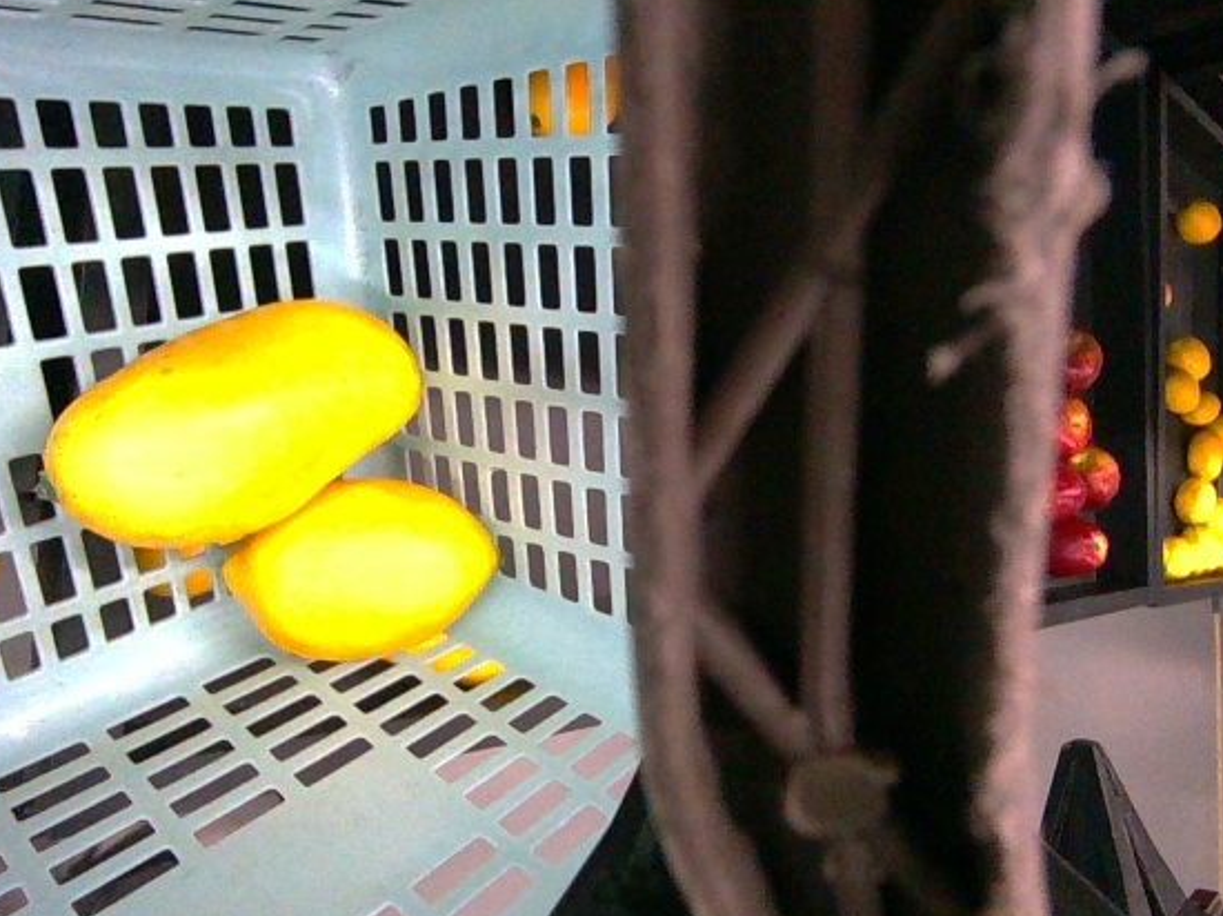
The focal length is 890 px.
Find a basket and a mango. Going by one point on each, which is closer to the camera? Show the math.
Basket: pixel (252, 98), depth ≈ 29.3 cm
Mango: pixel (219, 432), depth ≈ 24.9 cm
Compare the depths: 24.9 < 29.3
Closer to the camera: mango
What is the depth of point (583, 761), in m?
0.265
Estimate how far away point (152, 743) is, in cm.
27.5
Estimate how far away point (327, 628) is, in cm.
28.3
